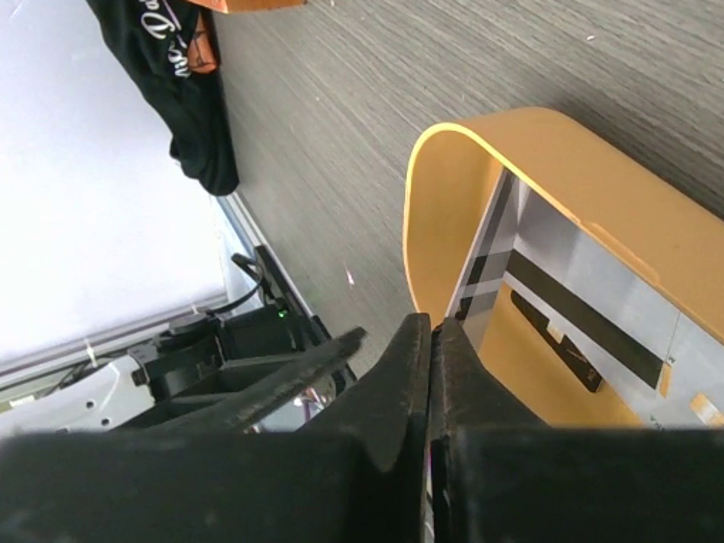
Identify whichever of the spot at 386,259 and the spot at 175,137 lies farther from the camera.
spot at 175,137

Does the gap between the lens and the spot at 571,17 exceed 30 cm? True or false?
false

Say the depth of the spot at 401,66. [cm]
28.9

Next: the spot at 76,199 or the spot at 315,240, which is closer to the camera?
spot at 315,240

